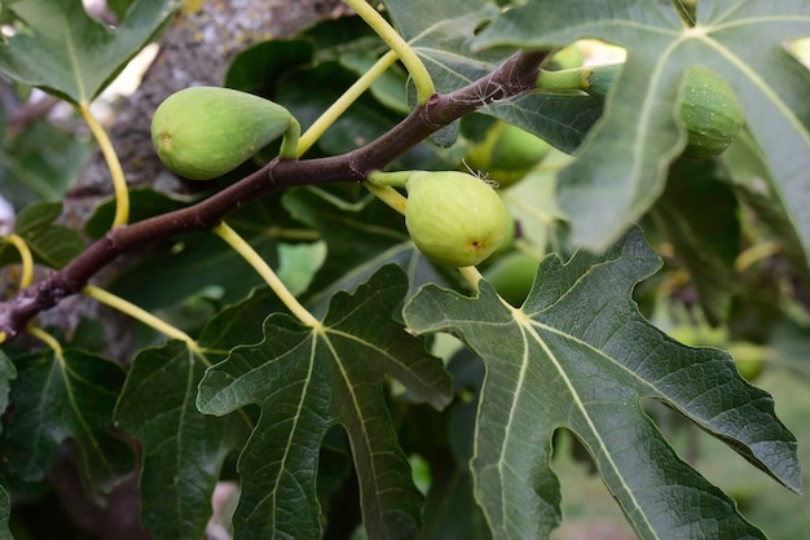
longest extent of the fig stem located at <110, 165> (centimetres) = 5.1
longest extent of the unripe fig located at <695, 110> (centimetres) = 5.3
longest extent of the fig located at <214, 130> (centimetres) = 4.7
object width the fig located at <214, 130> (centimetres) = 2.9
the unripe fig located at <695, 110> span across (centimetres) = 2.9
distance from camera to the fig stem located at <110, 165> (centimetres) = 53.8
